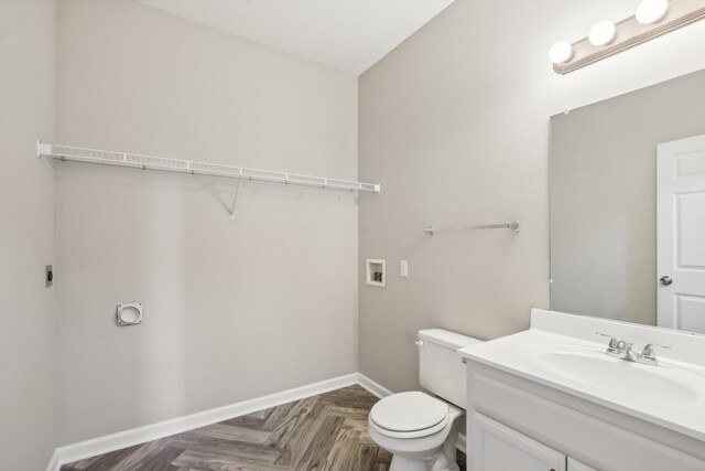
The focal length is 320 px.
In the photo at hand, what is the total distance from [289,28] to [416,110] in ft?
3.56

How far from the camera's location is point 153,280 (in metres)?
2.05

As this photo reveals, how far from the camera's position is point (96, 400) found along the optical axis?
1.90m

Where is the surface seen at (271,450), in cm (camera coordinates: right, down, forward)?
(-50, 133, 196)

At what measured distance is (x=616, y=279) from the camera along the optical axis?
1.33 metres

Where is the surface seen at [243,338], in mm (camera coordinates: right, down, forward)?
(-808, 762, 2357)

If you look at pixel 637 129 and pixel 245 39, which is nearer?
pixel 637 129

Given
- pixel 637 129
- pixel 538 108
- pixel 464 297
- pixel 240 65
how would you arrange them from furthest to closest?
pixel 240 65 → pixel 464 297 → pixel 538 108 → pixel 637 129

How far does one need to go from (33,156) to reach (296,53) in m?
1.86

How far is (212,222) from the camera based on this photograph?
2.24 m

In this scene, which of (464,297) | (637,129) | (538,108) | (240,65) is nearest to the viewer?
(637,129)

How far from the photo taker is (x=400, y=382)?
95.3 inches

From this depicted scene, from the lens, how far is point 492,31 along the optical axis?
180cm

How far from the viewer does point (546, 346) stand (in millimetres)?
1338

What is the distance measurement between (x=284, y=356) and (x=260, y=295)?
55cm

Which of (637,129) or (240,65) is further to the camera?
(240,65)

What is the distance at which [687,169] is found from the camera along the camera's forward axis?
3.80ft

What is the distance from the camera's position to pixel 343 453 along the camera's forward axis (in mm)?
1928

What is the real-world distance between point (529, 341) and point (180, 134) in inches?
93.9

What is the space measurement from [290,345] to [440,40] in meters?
2.49

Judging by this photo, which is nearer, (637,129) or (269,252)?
(637,129)

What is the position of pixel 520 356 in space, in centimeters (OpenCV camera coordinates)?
(64, 47, 122)

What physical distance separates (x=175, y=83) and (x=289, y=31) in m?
0.88
